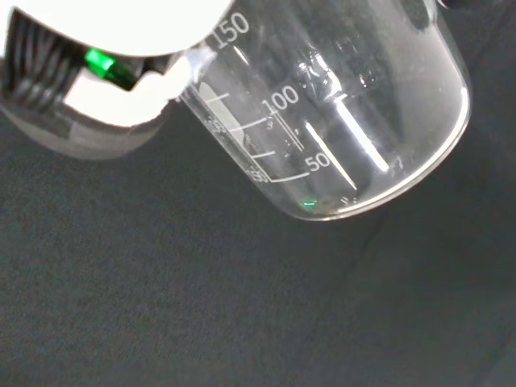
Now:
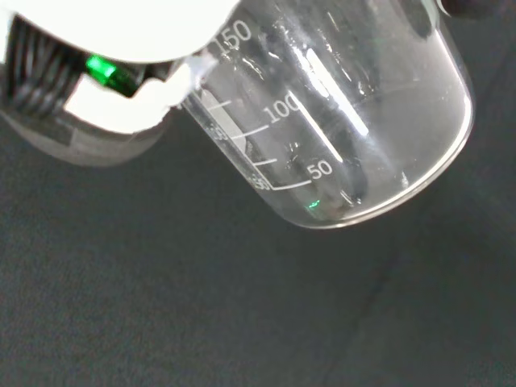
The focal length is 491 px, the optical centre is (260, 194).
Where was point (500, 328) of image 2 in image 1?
[491, 261]
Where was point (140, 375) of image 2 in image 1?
[146, 315]
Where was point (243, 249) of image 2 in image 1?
[247, 194]
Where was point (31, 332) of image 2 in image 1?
[36, 280]
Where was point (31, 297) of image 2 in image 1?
[34, 246]
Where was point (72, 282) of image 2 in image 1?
[74, 231]
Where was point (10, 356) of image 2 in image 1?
[17, 303]
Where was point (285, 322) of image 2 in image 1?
[286, 263]
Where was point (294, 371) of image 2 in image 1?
[293, 306]
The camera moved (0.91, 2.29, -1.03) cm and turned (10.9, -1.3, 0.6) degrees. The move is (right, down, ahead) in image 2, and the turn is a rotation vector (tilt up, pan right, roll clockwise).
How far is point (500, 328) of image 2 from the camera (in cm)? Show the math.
Match in image 1: (491, 261)
Lens distortion: small
With the camera's turn undone = (491, 261) rotated by (-10.9, 1.3, -0.6) degrees = (517, 359)
Shift in y = 359 - 328 = 31 px
Pixels from centre = 359 - 194 = 165 px
Depth = (focal length × move down - pixels from centre × move ahead) / shift = (491 × 2.29 - 165 × (-1.03)) / 31 = (1124.39 - (-169.95)) / 31 = 1294.34 / 31 = 41.8 cm
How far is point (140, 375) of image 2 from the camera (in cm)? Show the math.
Match in image 1: (146, 315)
Lens distortion: small
With the camera's turn undone = (146, 315) rotated by (-10.9, 1.3, -0.6) degrees = (152, 421)
Shift in y = 421 - 375 = 46 px
Pixels from centre = 421 - 194 = 227 px
Depth = (focal length × move down - pixels from centre × move ahead) / shift = (491 × 2.29 - 227 × (-1.03)) / 46 = (1124.39 - (-233.81)) / 46 = 1358.2 / 46 = 29.5 cm
